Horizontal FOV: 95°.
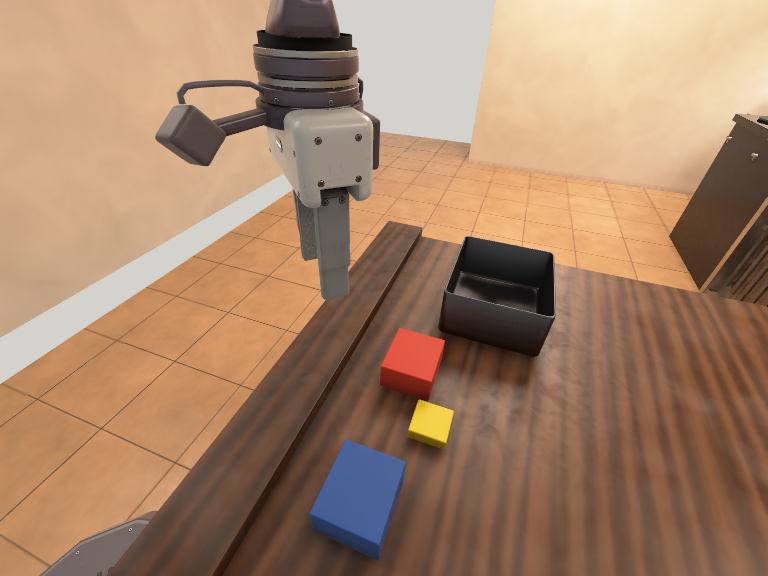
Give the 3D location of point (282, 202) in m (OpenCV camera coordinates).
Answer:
(-0.862, -0.726, 3.002)

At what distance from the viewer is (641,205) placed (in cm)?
316.7

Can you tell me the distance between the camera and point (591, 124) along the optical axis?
3356 mm

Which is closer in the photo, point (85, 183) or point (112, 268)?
point (85, 183)

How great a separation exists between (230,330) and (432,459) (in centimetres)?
158.8

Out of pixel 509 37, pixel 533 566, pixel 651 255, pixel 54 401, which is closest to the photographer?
pixel 533 566

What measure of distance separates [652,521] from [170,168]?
2.81 m

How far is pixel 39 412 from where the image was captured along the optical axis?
4.602 feet

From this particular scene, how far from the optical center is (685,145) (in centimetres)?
320.1

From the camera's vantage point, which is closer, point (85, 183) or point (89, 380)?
point (89, 380)

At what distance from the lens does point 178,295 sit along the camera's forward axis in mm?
1996

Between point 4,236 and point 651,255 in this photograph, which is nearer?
point 4,236

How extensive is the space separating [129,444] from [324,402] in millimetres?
1252

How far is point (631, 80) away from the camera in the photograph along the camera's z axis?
121.16 inches

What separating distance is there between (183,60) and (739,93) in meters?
4.24

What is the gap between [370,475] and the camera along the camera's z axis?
0.38 meters

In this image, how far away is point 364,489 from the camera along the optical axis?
36.9 cm

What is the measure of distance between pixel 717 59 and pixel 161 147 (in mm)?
4227

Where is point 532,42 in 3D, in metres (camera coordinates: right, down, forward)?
(1.329, -2.197, 3.164)

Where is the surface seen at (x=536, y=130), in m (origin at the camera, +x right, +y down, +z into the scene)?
(1.528, -1.578, 3.541)

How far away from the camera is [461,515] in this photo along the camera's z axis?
39.3 centimetres

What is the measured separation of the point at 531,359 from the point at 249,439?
1.427 feet

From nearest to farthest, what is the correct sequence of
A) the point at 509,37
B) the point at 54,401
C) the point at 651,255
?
the point at 54,401
the point at 651,255
the point at 509,37
